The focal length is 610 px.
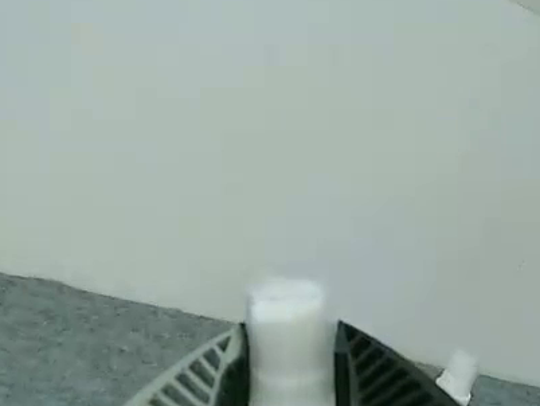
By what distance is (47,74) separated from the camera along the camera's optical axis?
1.884 feet

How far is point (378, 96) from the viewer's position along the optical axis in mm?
562

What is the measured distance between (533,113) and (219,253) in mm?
348

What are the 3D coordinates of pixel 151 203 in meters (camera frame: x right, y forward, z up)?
(-0.121, 0.638, -0.001)

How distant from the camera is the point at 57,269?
0.665 m

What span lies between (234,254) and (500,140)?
29.9 cm

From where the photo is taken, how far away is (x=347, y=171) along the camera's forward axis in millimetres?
604

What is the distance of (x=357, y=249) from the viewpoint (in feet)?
2.129

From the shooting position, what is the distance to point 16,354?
1.668ft

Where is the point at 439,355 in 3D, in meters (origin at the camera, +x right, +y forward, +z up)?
(0.204, 0.704, -0.183)

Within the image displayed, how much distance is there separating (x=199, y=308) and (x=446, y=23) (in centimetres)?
38.7

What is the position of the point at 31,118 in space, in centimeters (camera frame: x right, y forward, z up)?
(-22.1, 59.9, 7.7)

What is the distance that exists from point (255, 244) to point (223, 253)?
3.7 centimetres

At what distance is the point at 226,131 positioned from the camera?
592mm

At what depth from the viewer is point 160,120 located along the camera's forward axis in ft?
1.934

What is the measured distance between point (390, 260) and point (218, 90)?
256mm

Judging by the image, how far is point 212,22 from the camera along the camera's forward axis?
53.1cm

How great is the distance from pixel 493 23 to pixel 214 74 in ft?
0.811
